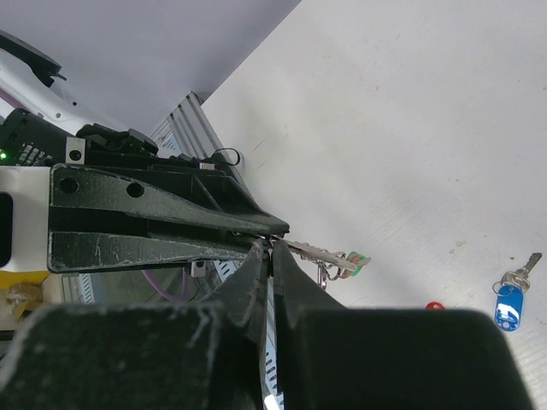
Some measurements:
The camera sees the point at (202, 92) at a depth of 792 millimeters.
Behind the point at (77, 183), at a greater camera distance, sits the point at (164, 272), by 485 millimeters.
The distance from the camera to the point at (176, 102) is 785 millimeters.
Comparing the point at (301, 14) with the point at (20, 151), the nearer to the camera is the point at (20, 151).
Along the camera's viewing axis, the point at (29, 196) is 181 millimeters out.
